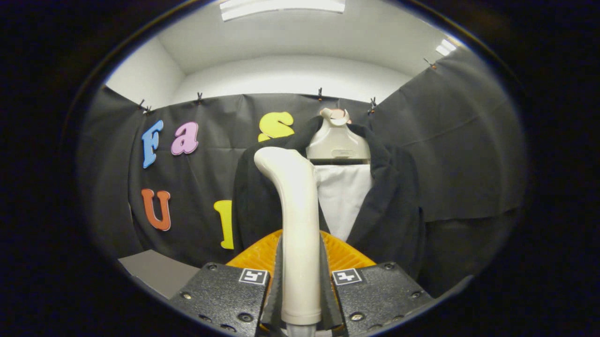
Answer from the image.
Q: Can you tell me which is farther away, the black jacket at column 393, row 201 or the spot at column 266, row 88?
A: spot at column 266, row 88
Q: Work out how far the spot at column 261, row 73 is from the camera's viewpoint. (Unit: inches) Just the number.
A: 35.3
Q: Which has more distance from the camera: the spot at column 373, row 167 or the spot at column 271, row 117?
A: spot at column 271, row 117
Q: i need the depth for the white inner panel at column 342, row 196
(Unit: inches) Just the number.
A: 10.1
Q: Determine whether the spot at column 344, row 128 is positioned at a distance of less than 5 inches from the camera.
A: no
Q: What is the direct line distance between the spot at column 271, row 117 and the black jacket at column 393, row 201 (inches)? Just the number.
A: 29.6
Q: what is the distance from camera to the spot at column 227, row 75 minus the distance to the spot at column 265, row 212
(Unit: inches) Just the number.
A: 25.1
